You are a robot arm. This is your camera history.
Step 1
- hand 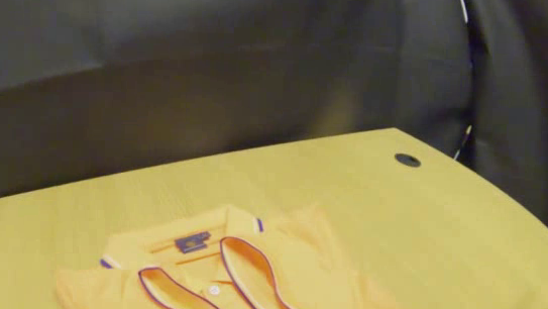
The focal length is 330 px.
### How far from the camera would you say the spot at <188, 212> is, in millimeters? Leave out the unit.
423

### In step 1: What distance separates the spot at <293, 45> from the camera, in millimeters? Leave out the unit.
631

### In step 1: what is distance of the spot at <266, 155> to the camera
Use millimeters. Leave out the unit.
617

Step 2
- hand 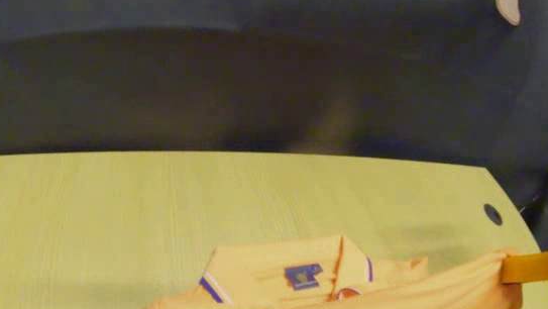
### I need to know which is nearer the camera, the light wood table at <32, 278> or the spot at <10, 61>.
light wood table at <32, 278>

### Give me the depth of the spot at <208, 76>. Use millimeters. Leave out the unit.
439

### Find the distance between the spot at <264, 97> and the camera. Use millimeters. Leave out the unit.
487

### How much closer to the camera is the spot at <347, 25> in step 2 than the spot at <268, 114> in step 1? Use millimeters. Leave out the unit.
194

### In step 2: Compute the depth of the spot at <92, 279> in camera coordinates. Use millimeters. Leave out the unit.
259

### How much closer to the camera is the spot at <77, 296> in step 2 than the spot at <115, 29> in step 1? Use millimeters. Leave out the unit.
219

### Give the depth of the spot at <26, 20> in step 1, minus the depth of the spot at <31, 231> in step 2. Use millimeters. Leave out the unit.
92

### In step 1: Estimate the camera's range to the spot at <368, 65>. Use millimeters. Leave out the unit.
750

